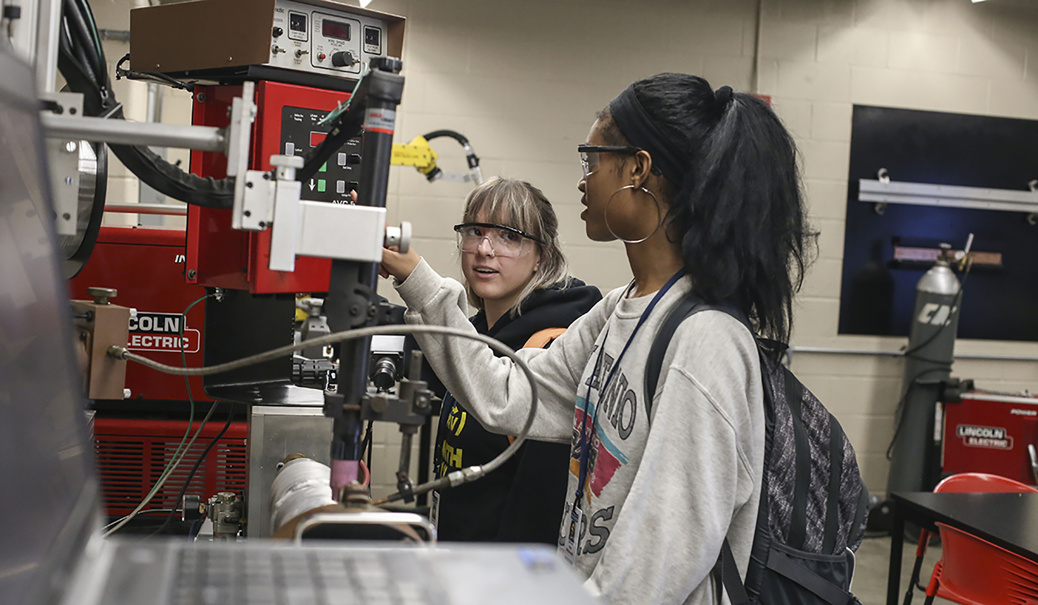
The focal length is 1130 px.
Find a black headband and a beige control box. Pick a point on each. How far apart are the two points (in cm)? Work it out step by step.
Black headband: at (648, 135), depth ≈ 170.4 cm
Beige control box: at (98, 341), depth ≈ 170.2 cm
Difference in the image plane ≈ 88.3 cm
Depth difference = 170.4 − 170.2 = 0.2 cm
Distance = √(difference in the image plane² + depth difference²) = √(88.3² + 0.2²) = 88.3 cm
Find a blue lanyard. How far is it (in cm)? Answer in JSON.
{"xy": [607, 381], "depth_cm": 171.3}
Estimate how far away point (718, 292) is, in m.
1.613
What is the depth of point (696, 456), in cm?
153.7
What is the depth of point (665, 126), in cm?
170.1
